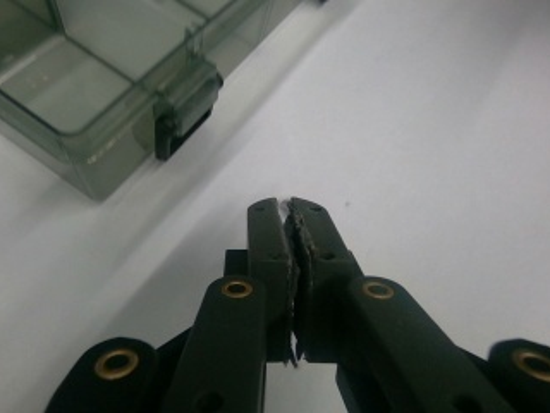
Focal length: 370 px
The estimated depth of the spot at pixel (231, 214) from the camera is 5.2 in.
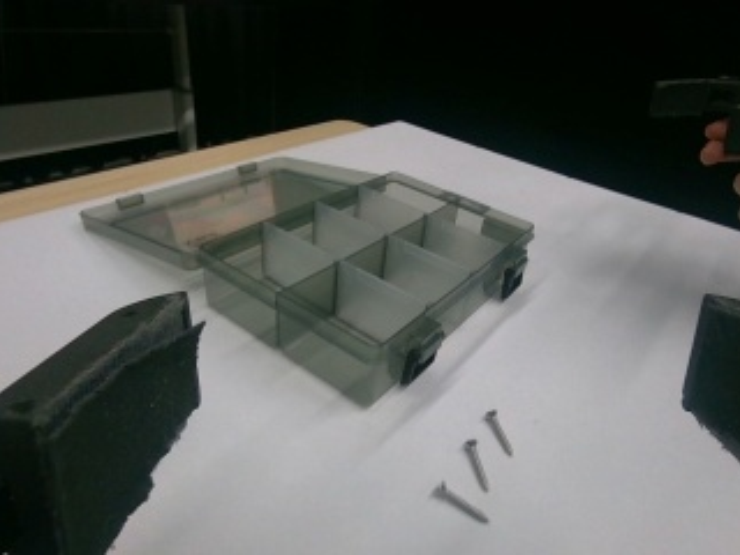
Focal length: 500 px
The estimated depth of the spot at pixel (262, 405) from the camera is 9.8 in.
